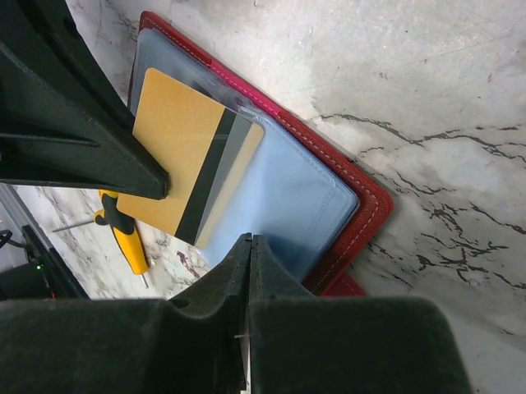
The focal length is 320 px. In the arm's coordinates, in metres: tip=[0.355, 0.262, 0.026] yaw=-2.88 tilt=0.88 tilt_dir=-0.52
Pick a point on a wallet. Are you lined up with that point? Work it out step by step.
Wallet: at (358, 208)
Going straight down, the gripper lands at: (268, 234)
Error right in the image ≈ 0.047 m
Error up in the image ≈ 0.024 m
Image right, in the arm's axes = (cos(yaw), sin(yaw)) = (cos(-2.88), sin(-2.88)) = (-0.966, -0.259)
Image up, in the arm's axes = (-sin(yaw), cos(yaw)) = (0.259, -0.966)
Move = error right · image right + error up · image up = 0.047 · (-0.966, -0.259) + 0.024 · (0.259, -0.966) = (-0.039, -0.035) m
Goal = tip + move = (0.355, 0.262) + (-0.039, -0.035) = (0.316, 0.227) m
Distance to move = √((-0.039)² + (-0.035)²) = 0.052 m
Lined up (within 0.02 m)? 0.052 ≥ 0.02, so no
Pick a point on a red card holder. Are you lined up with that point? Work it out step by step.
Red card holder: at (375, 208)
Going straight down, the gripper lands at: (268, 234)
Error right in the image ≈ 0.053 m
Error up in the image ≈ 0.025 m
Image right, in the arm's axes = (cos(yaw), sin(yaw)) = (cos(-2.88), sin(-2.88)) = (-0.966, -0.259)
Image up, in the arm's axes = (-sin(yaw), cos(yaw)) = (0.259, -0.966)
Move = error right · image right + error up · image up = 0.053 · (-0.966, -0.259) + 0.025 · (0.259, -0.966) = (-0.045, -0.038) m
Goal = tip + move = (0.355, 0.262) + (-0.045, -0.038) = (0.310, 0.224) m
Distance to move = √((-0.045)² + (-0.038)²) = 0.059 m
Lined up (within 0.02 m)? 0.059 ≥ 0.02, so no
